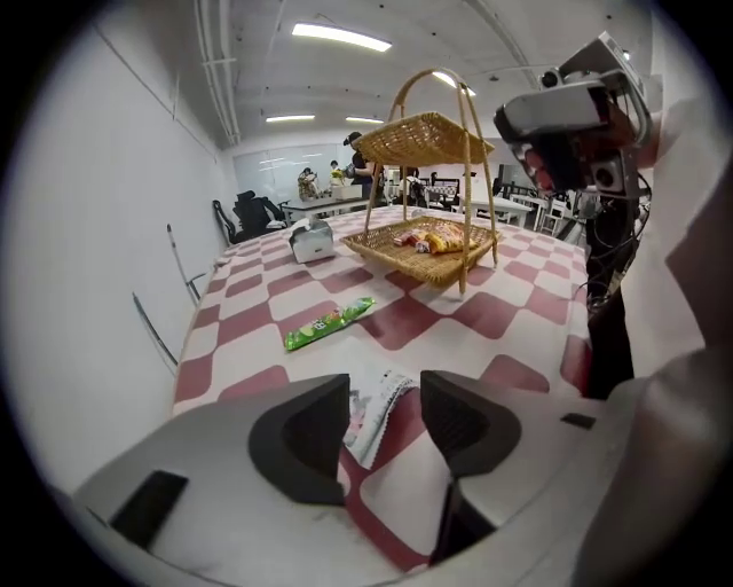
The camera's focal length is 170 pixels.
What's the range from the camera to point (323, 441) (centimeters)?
6.3
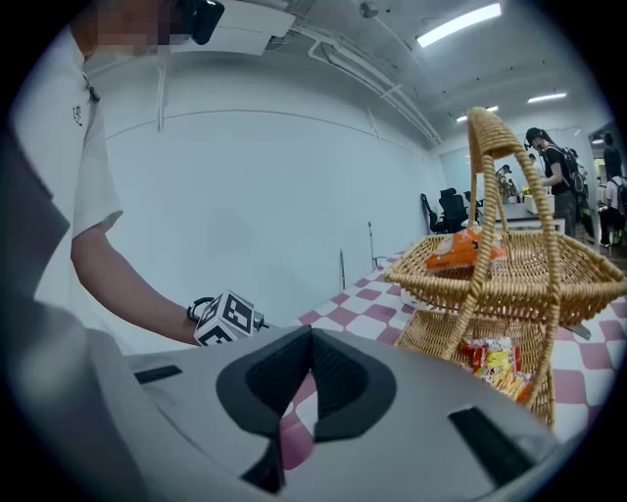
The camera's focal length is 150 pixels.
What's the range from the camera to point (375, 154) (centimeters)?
173.8
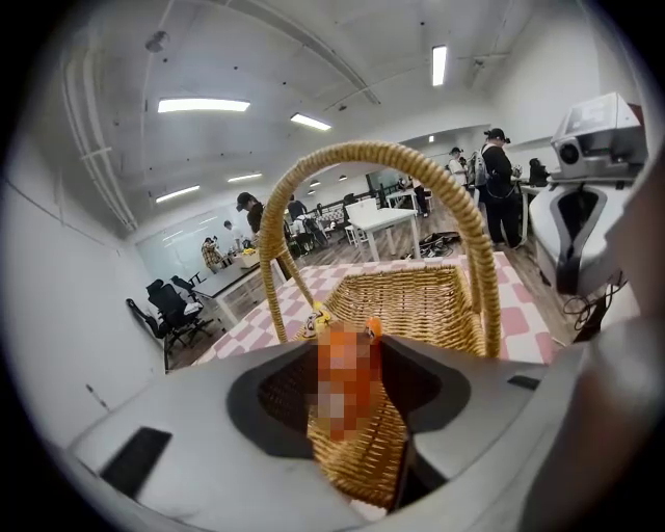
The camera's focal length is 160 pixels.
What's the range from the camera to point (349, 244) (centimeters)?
351.9
